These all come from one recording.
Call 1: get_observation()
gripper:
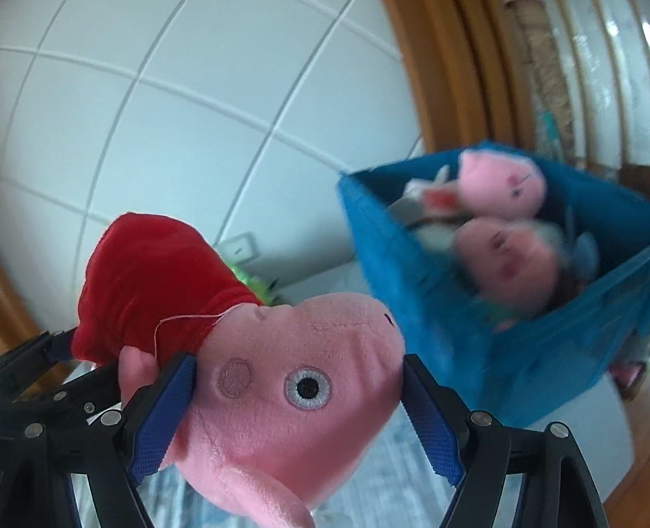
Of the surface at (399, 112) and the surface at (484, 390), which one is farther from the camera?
surface at (399, 112)
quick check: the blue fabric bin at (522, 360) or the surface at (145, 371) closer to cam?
surface at (145, 371)
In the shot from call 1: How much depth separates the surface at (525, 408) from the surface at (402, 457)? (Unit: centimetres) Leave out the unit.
10.8
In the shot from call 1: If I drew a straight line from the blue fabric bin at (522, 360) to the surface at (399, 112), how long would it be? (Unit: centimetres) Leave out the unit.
84.1
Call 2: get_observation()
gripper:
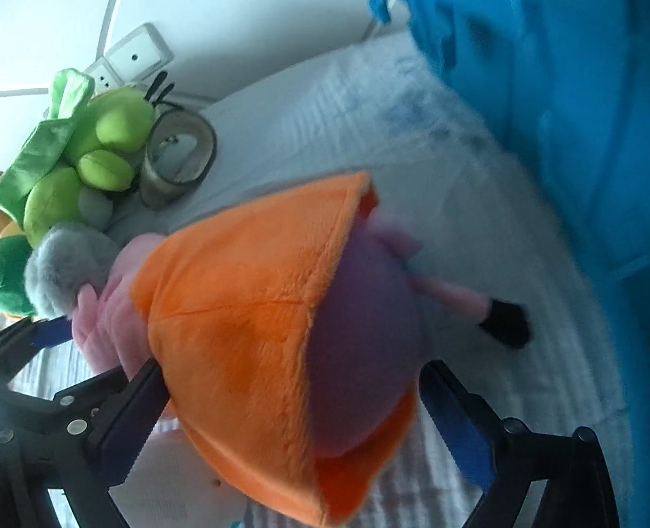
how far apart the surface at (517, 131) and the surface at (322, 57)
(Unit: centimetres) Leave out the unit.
32.9
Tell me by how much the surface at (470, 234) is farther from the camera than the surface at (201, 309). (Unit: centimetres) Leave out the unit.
6.8
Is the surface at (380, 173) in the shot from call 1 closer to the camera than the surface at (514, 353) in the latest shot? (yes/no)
No.
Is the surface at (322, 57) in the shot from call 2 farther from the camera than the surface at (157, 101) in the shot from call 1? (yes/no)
No.
